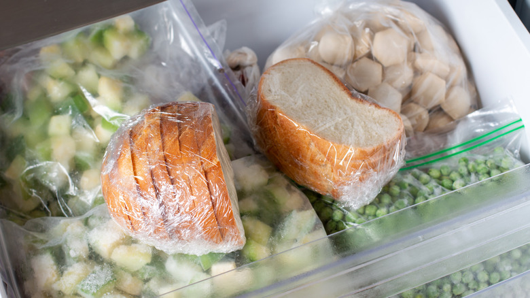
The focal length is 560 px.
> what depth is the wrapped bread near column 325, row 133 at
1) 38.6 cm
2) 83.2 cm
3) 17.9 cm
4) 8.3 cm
1)
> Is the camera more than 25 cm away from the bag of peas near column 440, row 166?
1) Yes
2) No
1)
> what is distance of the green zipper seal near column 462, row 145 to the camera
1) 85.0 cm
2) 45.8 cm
2)
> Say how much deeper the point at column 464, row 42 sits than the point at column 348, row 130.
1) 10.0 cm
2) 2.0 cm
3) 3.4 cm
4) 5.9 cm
1)
